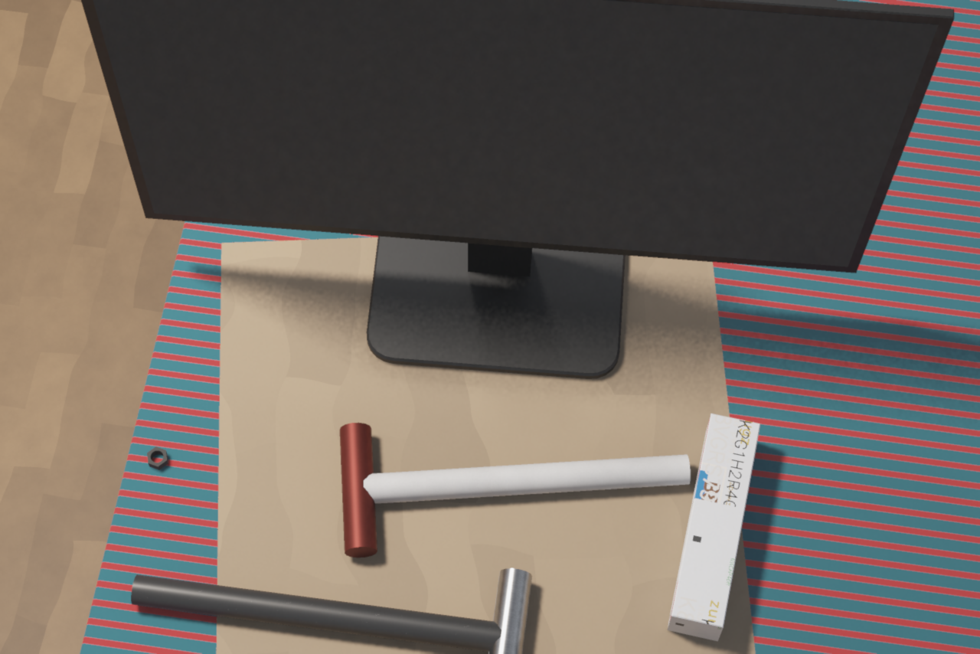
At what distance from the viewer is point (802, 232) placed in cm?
161.3

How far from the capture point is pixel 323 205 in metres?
1.638

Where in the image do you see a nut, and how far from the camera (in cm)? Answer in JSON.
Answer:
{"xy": [155, 452], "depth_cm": 167.3}

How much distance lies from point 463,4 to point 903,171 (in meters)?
0.597

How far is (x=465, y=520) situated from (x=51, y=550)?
3.695 feet

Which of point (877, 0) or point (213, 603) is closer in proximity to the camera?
point (213, 603)

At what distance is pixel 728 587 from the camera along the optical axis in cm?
159.1

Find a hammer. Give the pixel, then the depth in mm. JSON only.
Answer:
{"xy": [477, 482], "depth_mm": 1643}

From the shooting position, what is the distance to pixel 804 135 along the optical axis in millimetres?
1481

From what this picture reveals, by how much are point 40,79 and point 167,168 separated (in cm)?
142.0

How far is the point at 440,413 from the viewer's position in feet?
5.568

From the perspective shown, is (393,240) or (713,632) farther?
(393,240)

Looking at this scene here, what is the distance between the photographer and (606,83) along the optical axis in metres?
1.440

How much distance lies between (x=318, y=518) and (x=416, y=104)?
37.7 centimetres

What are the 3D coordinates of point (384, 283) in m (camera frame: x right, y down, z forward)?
(-0.092, -0.038, 1.739)

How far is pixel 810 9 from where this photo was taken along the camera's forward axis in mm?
1339

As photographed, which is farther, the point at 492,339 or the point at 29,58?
the point at 29,58

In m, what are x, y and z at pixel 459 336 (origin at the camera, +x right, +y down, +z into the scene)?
(-0.026, 0.008, 1.718)

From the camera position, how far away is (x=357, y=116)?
59.41 inches
